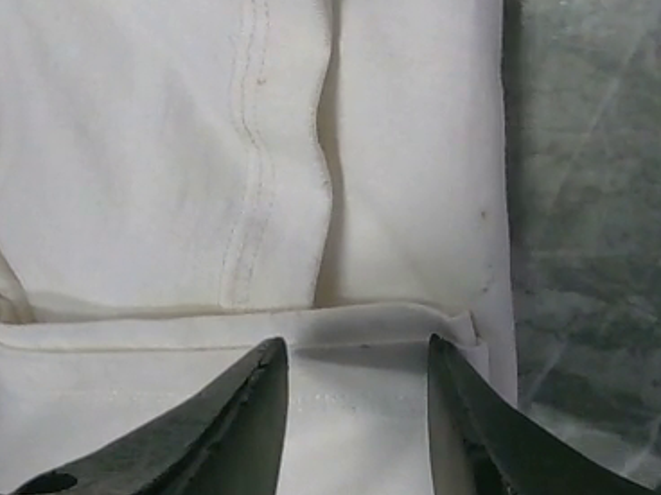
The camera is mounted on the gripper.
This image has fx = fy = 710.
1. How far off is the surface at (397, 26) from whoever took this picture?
12.8 cm
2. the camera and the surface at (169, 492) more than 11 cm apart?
no
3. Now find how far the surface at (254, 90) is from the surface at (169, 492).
9.3 cm
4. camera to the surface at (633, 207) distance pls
12.2 cm
